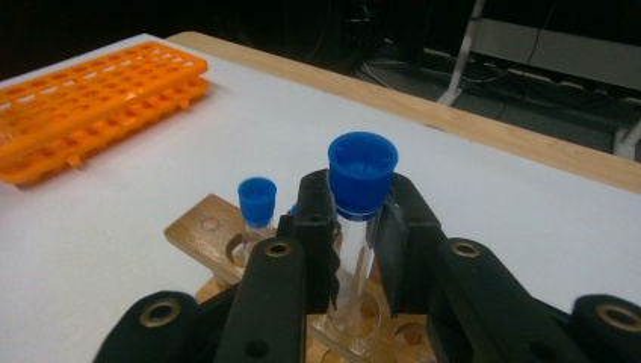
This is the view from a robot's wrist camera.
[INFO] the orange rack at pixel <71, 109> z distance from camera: 13 inches
